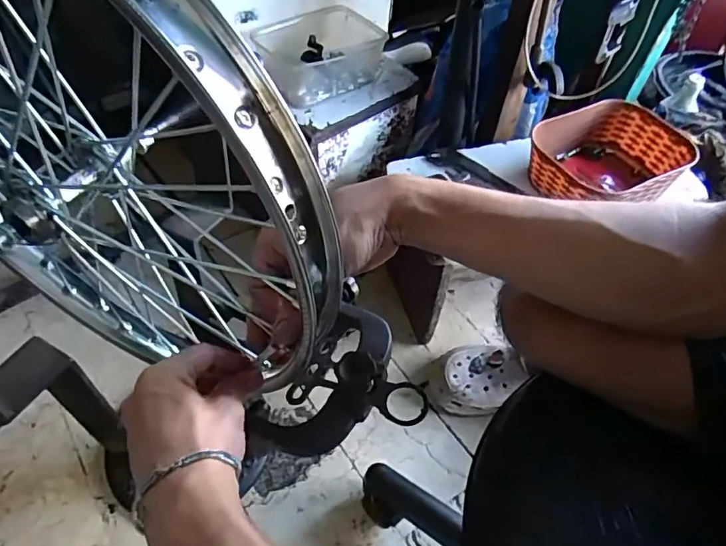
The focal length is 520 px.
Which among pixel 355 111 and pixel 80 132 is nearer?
pixel 80 132

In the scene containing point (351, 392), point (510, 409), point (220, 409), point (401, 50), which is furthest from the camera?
point (401, 50)

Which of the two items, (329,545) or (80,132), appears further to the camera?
(329,545)

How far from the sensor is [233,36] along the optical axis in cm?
24.2

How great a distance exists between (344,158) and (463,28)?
9.54 inches

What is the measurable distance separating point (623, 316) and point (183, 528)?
0.283 m

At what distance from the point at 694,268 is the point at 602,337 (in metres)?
0.083

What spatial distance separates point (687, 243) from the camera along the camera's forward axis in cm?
31.0

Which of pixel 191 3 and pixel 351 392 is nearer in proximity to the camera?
pixel 191 3

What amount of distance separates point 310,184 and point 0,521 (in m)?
0.664

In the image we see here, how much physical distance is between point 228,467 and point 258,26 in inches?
25.72

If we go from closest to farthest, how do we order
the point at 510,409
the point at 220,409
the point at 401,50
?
the point at 220,409 < the point at 510,409 < the point at 401,50

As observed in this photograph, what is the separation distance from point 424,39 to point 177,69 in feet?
3.124

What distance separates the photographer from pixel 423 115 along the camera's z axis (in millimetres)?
857

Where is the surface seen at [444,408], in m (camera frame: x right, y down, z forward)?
(0.122, 0.203, 0.779)

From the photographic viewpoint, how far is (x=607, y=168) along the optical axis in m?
0.785

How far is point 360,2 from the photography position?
80.9cm

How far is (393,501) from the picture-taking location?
63.3 cm

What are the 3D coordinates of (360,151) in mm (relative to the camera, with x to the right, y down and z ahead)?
(-5, -187, 802)

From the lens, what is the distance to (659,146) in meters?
0.756

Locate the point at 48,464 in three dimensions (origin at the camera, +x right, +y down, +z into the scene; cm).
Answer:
(-42.4, 25.8, 70.0)

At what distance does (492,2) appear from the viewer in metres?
0.752

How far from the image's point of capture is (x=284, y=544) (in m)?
0.658
